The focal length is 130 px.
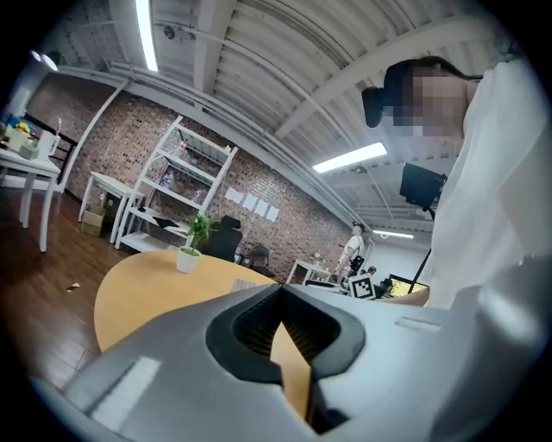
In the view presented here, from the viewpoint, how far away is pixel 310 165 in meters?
2.995

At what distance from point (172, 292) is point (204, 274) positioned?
0.251m

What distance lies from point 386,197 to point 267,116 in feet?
10.817

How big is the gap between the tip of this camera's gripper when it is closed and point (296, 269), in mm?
3500

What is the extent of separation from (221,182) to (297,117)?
1702mm

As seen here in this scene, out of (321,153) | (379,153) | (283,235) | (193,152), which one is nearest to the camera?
(379,153)

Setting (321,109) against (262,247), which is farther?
(262,247)

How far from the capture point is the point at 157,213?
66.46 inches

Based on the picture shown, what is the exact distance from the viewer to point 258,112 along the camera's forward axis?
204.9 cm

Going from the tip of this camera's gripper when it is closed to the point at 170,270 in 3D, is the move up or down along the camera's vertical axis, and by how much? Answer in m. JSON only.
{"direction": "down", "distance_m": 0.180}

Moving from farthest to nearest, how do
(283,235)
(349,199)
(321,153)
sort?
(349,199) > (283,235) > (321,153)

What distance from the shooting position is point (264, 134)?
2.056 metres

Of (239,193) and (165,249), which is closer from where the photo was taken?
(165,249)

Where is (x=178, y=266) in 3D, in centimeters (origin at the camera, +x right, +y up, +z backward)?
(-46.7, -22.1, -50.1)

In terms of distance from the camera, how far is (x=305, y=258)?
11.336 feet

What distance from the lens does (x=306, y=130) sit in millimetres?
2098

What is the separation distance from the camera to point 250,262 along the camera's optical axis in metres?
2.653

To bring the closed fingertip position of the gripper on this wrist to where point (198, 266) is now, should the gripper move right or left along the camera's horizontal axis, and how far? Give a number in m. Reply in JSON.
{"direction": "left", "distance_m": 0.464}

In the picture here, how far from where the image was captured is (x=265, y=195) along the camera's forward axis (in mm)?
2721

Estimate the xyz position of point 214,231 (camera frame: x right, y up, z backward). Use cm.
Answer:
(-102.8, -20.4, -197.2)

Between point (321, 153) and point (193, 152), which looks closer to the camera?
point (193, 152)

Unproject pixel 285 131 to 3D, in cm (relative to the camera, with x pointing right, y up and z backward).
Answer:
(13.7, 150.0, -197.6)

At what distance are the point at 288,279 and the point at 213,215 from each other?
2.364 meters

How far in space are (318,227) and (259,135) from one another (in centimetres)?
272.5

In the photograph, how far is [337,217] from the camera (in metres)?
3.940

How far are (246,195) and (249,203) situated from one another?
0.559ft

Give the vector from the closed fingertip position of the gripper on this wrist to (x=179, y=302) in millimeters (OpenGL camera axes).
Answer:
(-340, -229, -223)
